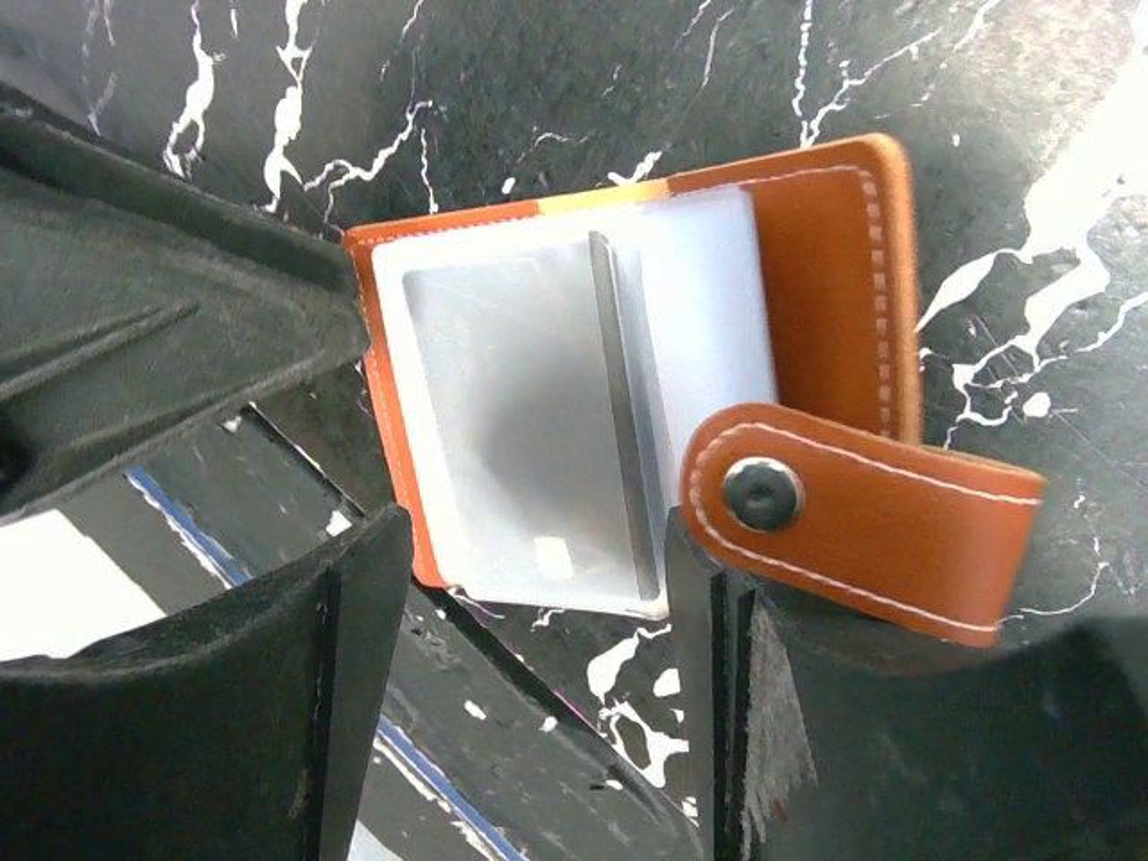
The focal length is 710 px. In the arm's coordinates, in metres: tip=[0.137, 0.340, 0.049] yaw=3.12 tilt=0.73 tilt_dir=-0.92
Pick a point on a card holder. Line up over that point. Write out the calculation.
Card holder: at (815, 395)
Spot straight below the gripper: (574, 488)
Gap right in the picture ≈ 0.049 m
Gap up in the picture ≈ 0.028 m
Picture right, in the arm's axes = (cos(yaw), sin(yaw)) = (cos(3.12), sin(3.12)) = (-1.000, 0.022)
Picture up, in the arm's axes = (-sin(yaw), cos(yaw)) = (-0.022, -1.000)
Move = gap right × picture right + gap up × picture up = 0.049 × (-1.000, 0.022) + 0.028 × (-0.022, -1.000) = (-0.050, -0.027) m
Target = tip + move = (0.137, 0.340) + (-0.050, -0.027) = (0.087, 0.313) m
Distance to move = √((-0.050)² + (-0.027)²) = 0.057 m
Lined up already (within 0.02 m)? 0.057 ≥ 0.02, so no
